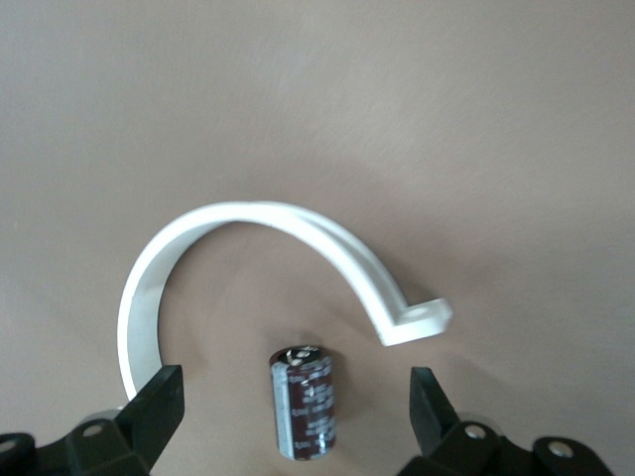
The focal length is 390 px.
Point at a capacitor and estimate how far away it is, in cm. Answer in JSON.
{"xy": [301, 369], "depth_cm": 18.2}
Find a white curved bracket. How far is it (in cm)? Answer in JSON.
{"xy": [400, 322], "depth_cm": 16.2}
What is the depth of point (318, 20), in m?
0.180
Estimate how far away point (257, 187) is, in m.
0.201
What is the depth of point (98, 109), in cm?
23.0
